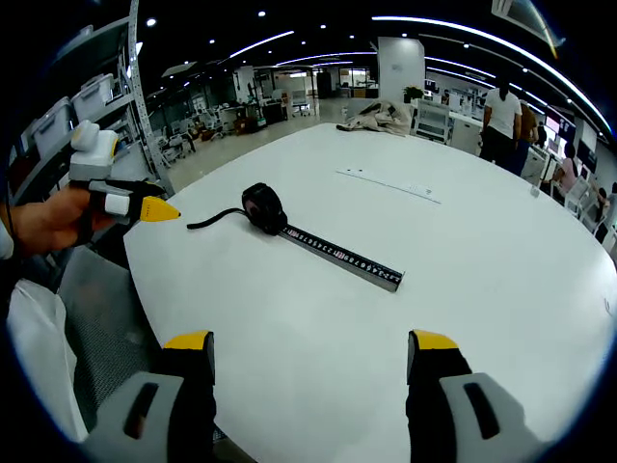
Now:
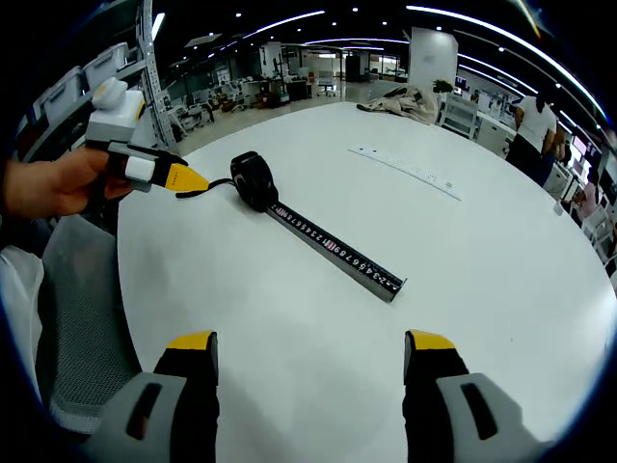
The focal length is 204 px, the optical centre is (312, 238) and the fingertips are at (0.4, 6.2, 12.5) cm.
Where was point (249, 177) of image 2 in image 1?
[263, 207]
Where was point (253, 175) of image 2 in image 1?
[266, 204]
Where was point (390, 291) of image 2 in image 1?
[394, 282]
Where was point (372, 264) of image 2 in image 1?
[376, 265]
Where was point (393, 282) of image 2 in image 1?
[395, 275]
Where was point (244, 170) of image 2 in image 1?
[257, 200]
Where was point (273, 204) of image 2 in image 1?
[284, 227]
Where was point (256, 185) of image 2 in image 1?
[269, 212]
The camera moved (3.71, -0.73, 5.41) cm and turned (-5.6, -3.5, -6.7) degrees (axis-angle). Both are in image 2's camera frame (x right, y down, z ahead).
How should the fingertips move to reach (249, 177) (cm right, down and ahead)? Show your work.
Match in image 1: (263, 207)
Lens distortion: too large to triangulate
Depth: about 28.5 cm
Right of the camera: about -9.4 cm
Down from the camera: about -9.0 cm
Offset = (right, down, depth) - fingertips = (-9.4, -9.0, 28.5) - (0.4, 6.2, 12.5) = (-9.8, -15.2, 16.0) cm
Would the fingertips close on that exact spot? no
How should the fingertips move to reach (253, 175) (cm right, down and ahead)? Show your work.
Match in image 1: (266, 204)
Lens distortion: small
With the camera's turn undone = (266, 204) rotated by (5.6, 3.5, 6.7) degrees = (284, 179)
Disparity in x = 284 - 253 = 31 px
Pixels from centre = 284 - 312 = -28 px
Depth = (focal length * move right - pixels from centre * move ahead) / disparity = (204 * 3.71 - (-28) * 5.41) / 31 = (756.84 - (-151.48)) / 31 = 908.32 / 31 = 29.3 cm
Right of the camera: about -9.0 cm
Down from the camera: about -9.7 cm
Offset = (right, down, depth) - fingertips = (-9.0, -9.7, 29.3) - (0.4, 6.2, 12.5) = (-9.4, -15.9, 16.8) cm
Would the fingertips close on that exact spot? no
